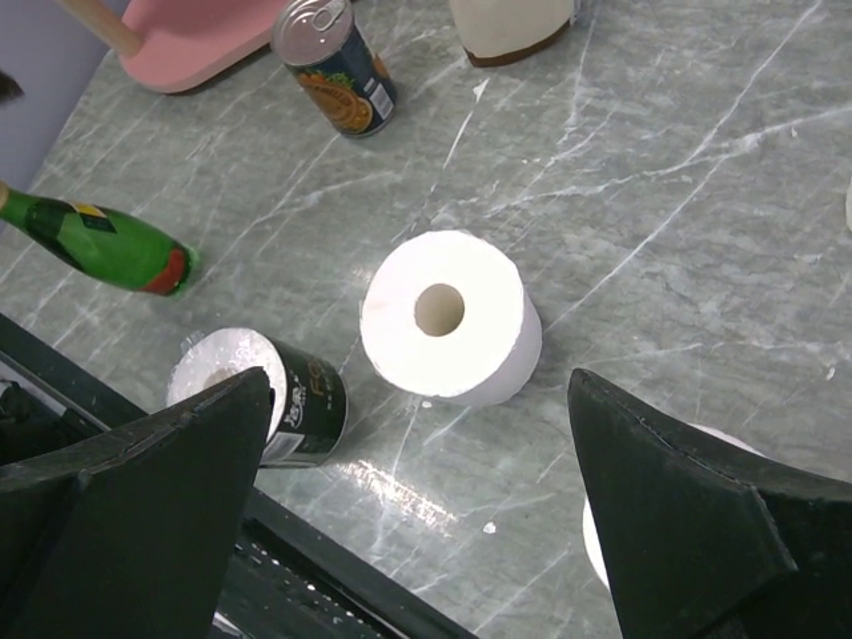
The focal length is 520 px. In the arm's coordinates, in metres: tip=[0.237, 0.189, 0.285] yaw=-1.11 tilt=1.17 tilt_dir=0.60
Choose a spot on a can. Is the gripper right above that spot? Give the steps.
Can: at (317, 40)
Spot straight below the gripper: (539, 433)
Gap right in the image ~ -0.148 m
Gap up in the image ~ 0.303 m
Image right, in the arm's axes = (cos(yaw), sin(yaw)) = (cos(-1.11), sin(-1.11)) = (0.445, -0.896)
Image up, in the arm's axes = (-sin(yaw), cos(yaw)) = (0.896, 0.445)
Move = gap right * image right + gap up * image up = -0.148 * (0.445, -0.896) + 0.303 * (0.896, 0.445) = (0.206, 0.267) m
New position = tip + move = (0.237, 0.189) + (0.206, 0.267) = (0.443, 0.456) m
Distance to move = sqrt(0.206**2 + 0.267**2) = 0.337 m
Lined up (within 0.02 m)? 0.337 >= 0.02, so no
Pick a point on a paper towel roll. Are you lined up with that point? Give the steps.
Paper towel roll: at (450, 325)
Spot straight below the gripper: (539, 433)
Gap right in the image ~ -0.044 m
Gap up in the image ~ 0.066 m
Image right, in the arm's axes = (cos(yaw), sin(yaw)) = (cos(-1.11), sin(-1.11)) = (0.445, -0.896)
Image up, in the arm's axes = (-sin(yaw), cos(yaw)) = (0.896, 0.445)
Move = gap right * image right + gap up * image up = -0.044 * (0.445, -0.896) + 0.066 * (0.896, 0.445) = (0.040, 0.069) m
New position = tip + move = (0.237, 0.189) + (0.040, 0.069) = (0.277, 0.258) m
Distance to move = sqrt(0.040**2 + 0.069**2) = 0.080 m
Lined up (within 0.02 m)? 0.080 >= 0.02, so no
